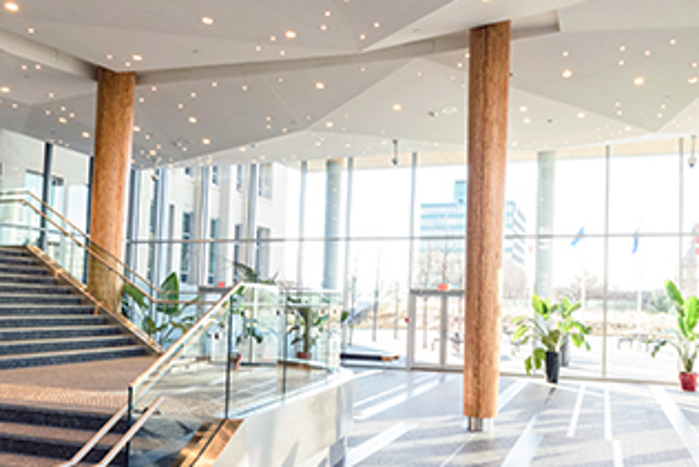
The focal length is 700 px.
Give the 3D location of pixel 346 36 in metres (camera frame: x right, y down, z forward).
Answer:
(-0.05, -2.52, 9.06)

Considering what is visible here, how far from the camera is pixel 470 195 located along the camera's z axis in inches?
336

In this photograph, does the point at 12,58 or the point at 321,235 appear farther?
the point at 321,235

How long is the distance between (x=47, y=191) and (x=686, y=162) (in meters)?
15.7

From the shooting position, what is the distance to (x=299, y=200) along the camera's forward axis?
18.6 m

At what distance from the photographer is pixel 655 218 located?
15680 millimetres

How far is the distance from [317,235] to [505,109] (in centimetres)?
1003

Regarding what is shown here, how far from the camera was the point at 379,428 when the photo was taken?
8712mm

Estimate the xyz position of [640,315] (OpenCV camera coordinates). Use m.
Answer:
(6.28, 1.78, 15.50)

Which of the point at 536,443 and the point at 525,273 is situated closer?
the point at 536,443

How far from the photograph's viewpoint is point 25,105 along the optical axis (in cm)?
1344

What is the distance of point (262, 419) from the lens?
16.4 ft

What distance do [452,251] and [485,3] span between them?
9504 millimetres

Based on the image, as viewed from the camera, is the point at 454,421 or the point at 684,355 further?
the point at 684,355

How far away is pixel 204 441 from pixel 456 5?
18.6 ft

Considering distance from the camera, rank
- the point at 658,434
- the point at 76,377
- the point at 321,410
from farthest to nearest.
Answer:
the point at 658,434 > the point at 76,377 > the point at 321,410

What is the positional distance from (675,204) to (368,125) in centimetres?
710

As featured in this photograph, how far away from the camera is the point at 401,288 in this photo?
17.2m

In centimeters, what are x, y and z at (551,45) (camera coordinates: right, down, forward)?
(266, -248, 944)

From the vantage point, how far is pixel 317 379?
6447 mm

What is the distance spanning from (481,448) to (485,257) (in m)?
2.18

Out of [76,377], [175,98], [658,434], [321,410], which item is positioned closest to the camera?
[321,410]

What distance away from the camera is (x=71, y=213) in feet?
62.8
